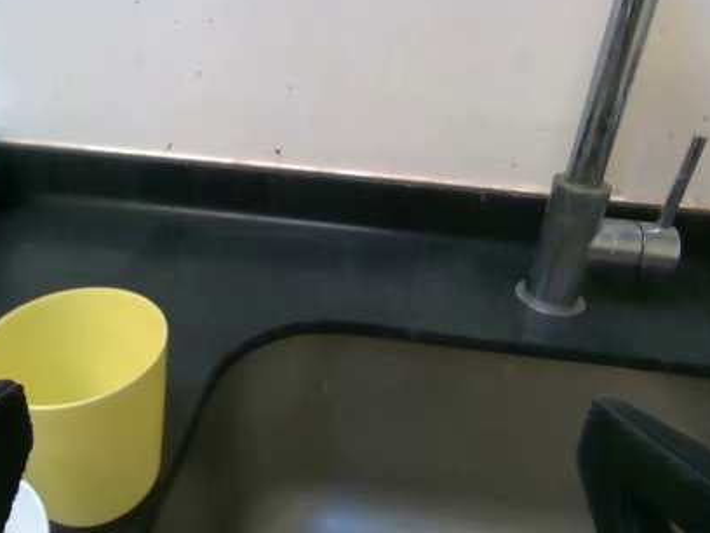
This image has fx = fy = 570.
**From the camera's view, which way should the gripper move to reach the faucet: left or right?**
right

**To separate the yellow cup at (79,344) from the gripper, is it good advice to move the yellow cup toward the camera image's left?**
yes

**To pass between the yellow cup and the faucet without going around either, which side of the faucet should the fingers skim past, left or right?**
left

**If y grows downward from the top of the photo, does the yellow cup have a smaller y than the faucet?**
no

